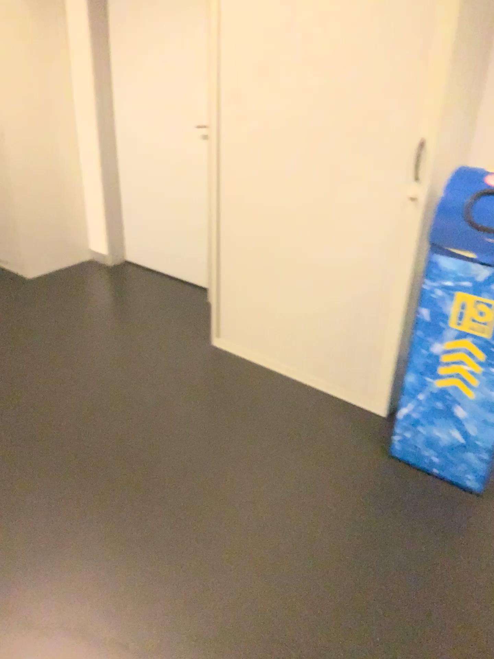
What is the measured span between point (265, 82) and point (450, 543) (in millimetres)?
1824

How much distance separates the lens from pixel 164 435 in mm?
2258

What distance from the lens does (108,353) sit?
9.30 ft

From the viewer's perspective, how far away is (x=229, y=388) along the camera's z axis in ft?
8.46

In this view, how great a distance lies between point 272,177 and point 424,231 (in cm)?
69

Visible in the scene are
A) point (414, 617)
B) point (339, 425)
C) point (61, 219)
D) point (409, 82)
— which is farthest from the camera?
point (61, 219)

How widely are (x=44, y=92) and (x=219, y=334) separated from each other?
186 cm

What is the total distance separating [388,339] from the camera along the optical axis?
229 centimetres

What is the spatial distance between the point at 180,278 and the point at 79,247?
0.82 meters

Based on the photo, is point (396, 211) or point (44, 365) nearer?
point (396, 211)

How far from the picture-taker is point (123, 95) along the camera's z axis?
3.46 m

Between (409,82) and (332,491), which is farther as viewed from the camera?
(332,491)

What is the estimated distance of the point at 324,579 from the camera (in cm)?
167

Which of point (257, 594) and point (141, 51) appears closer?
point (257, 594)

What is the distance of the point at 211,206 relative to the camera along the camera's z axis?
259cm

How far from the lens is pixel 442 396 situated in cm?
195

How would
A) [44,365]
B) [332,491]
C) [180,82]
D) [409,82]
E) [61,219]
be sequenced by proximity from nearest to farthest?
[409,82], [332,491], [44,365], [180,82], [61,219]

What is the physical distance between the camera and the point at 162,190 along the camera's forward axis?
3.55m

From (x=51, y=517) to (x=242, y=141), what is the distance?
1.65 m

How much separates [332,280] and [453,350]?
0.64 metres

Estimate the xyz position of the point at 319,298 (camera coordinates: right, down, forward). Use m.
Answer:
(0.32, -0.10, 2.42)

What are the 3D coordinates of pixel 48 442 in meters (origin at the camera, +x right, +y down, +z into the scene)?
(-0.78, 0.47, 2.19)

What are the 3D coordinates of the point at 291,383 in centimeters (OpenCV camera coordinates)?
(21, 29, 263)
